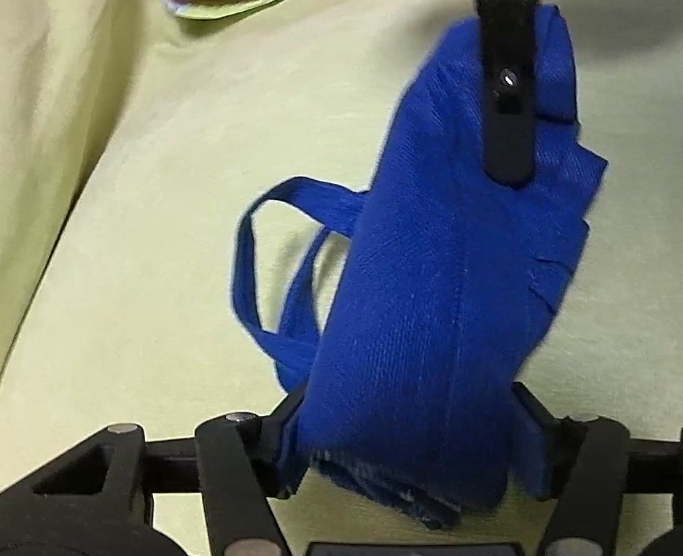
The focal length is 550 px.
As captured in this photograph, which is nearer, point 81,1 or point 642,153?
point 642,153

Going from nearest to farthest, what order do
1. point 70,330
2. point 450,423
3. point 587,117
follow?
1. point 450,423
2. point 587,117
3. point 70,330

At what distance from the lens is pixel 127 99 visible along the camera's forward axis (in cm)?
53.7

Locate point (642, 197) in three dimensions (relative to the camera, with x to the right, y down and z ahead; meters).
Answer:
(0.116, -0.031, 0.187)

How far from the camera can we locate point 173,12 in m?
0.542

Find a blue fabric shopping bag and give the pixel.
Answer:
(444, 265)

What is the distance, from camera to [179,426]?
239 millimetres

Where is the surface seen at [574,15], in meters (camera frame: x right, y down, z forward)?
(0.130, -0.152, 0.267)

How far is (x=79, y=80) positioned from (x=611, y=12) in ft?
1.493

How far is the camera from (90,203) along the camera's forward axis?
447mm

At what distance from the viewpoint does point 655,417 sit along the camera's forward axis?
0.144 m

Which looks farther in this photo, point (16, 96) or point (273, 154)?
point (16, 96)

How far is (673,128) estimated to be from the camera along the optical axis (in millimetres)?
198

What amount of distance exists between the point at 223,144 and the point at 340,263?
0.562 ft

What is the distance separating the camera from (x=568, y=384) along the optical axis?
0.164 meters

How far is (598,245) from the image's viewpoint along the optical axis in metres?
0.185

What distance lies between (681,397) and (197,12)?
0.578 meters

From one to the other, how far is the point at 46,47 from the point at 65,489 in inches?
18.95

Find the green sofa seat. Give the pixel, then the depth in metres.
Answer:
(181, 119), 0.434 metres
